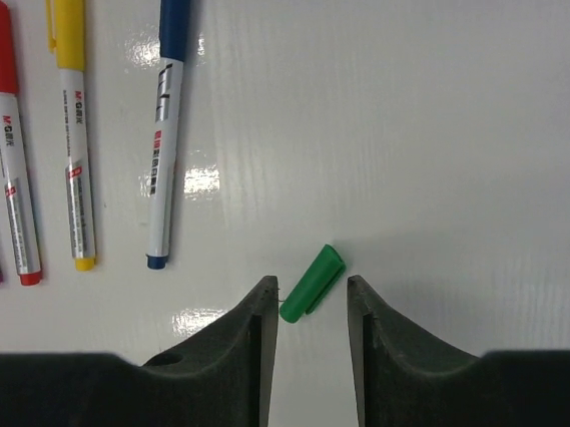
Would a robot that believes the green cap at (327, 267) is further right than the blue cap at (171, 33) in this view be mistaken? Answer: no
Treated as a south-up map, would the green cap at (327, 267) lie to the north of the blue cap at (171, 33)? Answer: yes
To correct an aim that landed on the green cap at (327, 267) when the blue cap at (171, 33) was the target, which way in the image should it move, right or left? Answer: left
